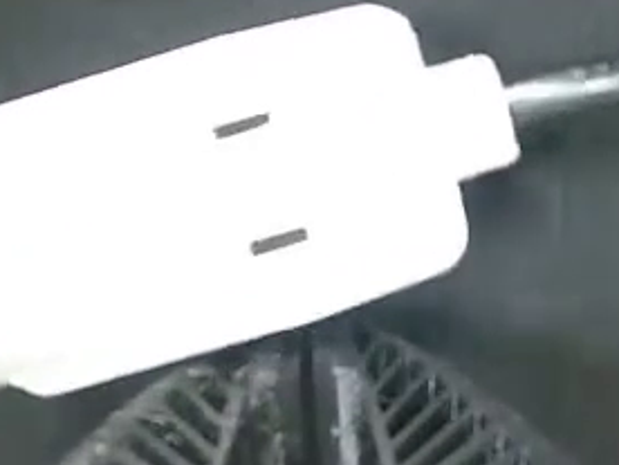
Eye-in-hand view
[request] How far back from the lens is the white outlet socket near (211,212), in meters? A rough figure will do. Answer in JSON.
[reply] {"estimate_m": 0.10}
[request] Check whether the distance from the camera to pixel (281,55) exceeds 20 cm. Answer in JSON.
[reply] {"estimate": false}
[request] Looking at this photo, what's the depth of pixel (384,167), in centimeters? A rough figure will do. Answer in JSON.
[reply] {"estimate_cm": 10}
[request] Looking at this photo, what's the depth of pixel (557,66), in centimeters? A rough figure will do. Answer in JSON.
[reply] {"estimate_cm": 11}
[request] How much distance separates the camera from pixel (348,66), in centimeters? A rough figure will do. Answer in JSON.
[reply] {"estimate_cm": 10}
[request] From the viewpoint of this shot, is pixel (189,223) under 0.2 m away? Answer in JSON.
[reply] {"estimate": true}
